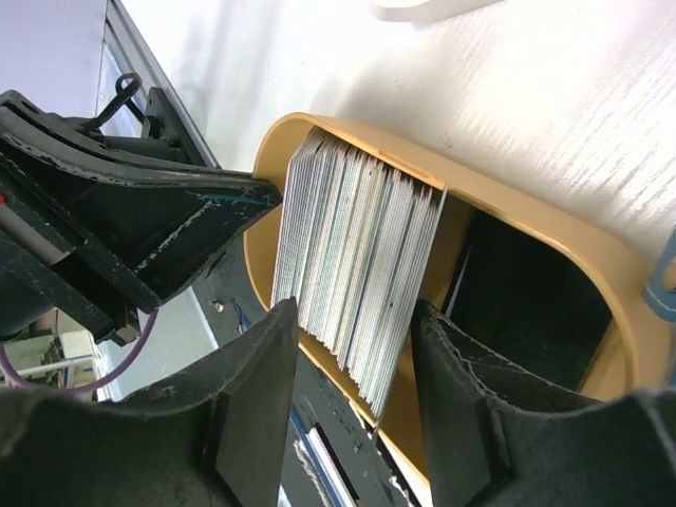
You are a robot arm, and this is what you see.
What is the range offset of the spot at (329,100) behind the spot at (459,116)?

Approx. 0.066 metres.

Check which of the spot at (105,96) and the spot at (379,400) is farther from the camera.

The spot at (105,96).

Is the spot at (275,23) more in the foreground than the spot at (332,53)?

No.

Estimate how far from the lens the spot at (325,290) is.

Approx. 0.192 metres.

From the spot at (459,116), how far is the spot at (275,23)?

Approx. 0.162 metres.

